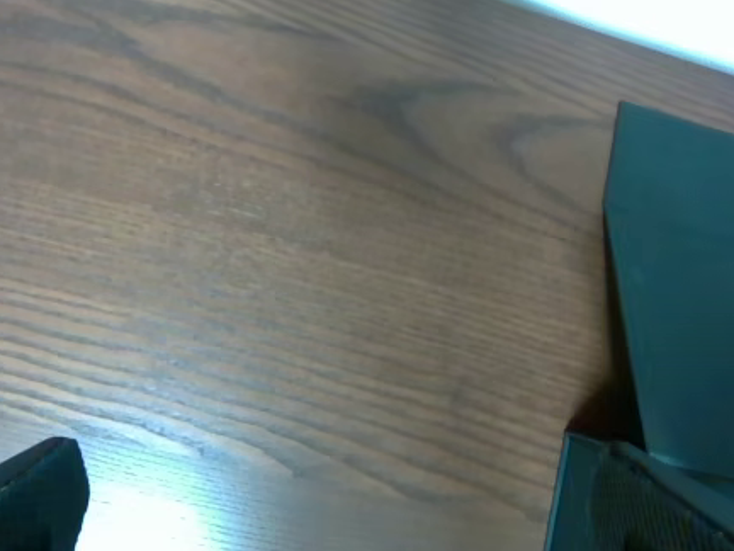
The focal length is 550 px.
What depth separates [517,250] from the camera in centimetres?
39.0

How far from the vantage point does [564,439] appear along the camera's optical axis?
1.264ft

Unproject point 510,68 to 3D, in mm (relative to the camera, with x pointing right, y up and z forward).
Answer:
(102, 148, 401)

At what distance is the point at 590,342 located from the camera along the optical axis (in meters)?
0.396

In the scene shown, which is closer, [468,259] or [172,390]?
[172,390]

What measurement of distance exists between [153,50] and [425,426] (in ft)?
0.999

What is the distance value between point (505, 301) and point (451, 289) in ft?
0.130

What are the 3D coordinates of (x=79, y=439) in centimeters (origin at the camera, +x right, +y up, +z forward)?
(-17.5, -10.0, 32.4)

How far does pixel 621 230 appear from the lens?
0.395 metres

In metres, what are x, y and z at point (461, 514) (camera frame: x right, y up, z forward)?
(0.061, -0.157, 0.368)

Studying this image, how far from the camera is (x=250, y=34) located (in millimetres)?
365

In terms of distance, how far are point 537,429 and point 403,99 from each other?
0.244m

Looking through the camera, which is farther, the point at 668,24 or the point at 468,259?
the point at 668,24

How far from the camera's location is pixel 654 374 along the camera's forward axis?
334 millimetres

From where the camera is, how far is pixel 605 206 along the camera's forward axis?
1.327 ft

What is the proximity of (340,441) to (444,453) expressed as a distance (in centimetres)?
7.0

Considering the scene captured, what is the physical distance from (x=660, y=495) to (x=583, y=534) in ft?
1.111

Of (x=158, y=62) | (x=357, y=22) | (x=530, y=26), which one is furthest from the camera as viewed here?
(x=530, y=26)

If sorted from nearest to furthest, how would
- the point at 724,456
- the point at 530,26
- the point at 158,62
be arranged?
the point at 724,456 < the point at 158,62 < the point at 530,26

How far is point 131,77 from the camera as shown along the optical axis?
34.7 centimetres

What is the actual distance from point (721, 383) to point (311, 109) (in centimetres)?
30.7

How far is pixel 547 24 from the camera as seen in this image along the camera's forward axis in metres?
0.410
